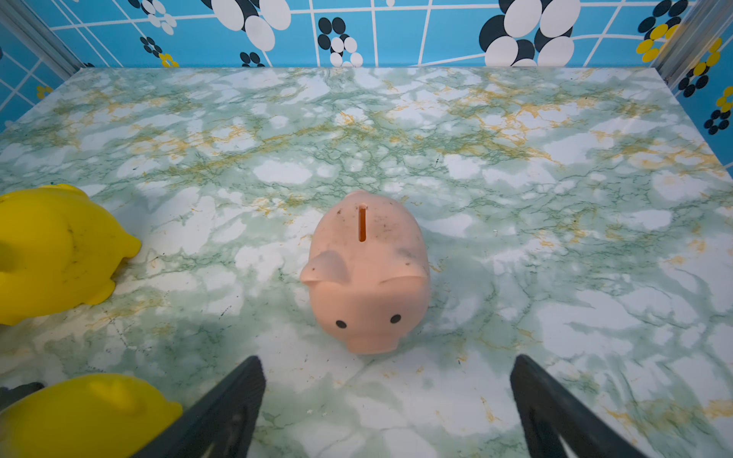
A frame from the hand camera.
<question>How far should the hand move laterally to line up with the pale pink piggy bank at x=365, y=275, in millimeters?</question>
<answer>Just about 11 mm left.</answer>
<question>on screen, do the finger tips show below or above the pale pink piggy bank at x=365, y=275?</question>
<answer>The finger tips appear below the pale pink piggy bank at x=365, y=275 in the image.</answer>
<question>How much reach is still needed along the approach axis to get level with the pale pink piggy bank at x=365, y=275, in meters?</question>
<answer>Approximately 0.071 m.</answer>
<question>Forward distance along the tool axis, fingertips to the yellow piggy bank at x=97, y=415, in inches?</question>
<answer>1.2 in more.</answer>
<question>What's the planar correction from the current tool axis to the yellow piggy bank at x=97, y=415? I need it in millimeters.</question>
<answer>It's 178 mm left and 83 mm down.</answer>
